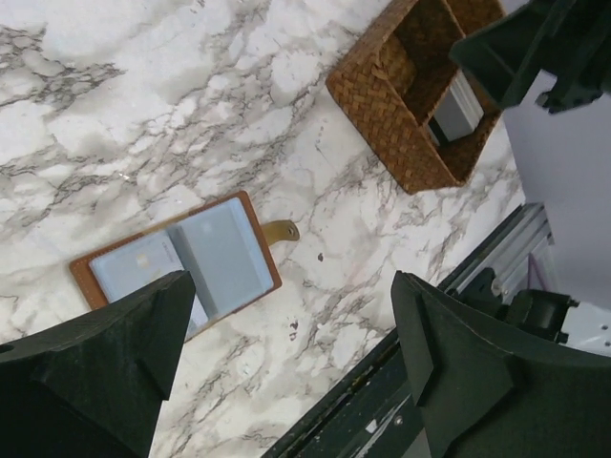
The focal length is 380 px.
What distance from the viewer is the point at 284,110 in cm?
39.3

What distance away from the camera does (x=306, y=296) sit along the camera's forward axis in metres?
0.408

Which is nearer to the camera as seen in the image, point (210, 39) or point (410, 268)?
point (210, 39)

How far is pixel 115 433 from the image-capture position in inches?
3.53

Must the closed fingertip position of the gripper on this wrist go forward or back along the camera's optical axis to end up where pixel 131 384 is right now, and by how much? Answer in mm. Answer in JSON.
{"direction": "back", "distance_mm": 52}

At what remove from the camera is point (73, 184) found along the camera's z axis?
28.6 centimetres

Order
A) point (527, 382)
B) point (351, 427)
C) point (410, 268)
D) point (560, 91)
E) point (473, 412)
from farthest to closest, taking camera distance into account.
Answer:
point (410, 268) > point (351, 427) > point (560, 91) > point (473, 412) > point (527, 382)

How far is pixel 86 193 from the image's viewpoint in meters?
0.291

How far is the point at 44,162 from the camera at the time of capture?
0.276m

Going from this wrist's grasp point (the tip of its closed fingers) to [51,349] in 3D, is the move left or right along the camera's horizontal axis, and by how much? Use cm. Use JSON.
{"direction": "left", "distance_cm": 4.3}

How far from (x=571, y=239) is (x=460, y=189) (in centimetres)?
30.0

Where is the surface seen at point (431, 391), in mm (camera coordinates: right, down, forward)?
(35, 45, 107)

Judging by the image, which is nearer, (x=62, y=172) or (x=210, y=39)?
(x=62, y=172)

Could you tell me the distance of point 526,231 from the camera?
67.7 cm

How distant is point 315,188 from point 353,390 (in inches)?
9.64

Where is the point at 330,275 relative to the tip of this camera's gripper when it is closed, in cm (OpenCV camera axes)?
(3.2, 2.8, 27.7)

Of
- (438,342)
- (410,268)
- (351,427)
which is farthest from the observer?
(410,268)

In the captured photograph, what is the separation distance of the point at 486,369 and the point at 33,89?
0.337m

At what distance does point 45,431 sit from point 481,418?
84 mm

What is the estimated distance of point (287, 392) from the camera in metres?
0.393

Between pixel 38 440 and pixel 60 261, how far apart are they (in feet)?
0.838

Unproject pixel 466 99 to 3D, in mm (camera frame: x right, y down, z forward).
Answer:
(205, -174, 483)

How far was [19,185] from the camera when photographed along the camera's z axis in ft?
0.876

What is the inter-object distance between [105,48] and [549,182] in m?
0.708

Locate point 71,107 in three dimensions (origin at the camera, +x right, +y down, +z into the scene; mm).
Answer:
(-183, -98, 286)

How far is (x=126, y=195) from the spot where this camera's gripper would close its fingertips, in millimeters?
219
